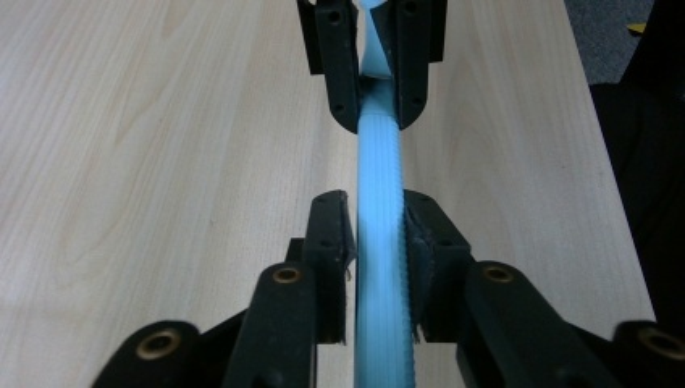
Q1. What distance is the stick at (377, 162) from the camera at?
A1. 95 mm.

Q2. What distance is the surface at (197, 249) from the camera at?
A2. 169 mm.

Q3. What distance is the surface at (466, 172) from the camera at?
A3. 167 mm.

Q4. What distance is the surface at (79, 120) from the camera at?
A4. 214 mm.

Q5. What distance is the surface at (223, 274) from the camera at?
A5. 162 mm.

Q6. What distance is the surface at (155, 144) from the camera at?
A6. 199 mm.

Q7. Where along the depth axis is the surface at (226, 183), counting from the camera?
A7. 182 mm.

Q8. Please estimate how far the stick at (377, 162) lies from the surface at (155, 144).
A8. 157 mm.

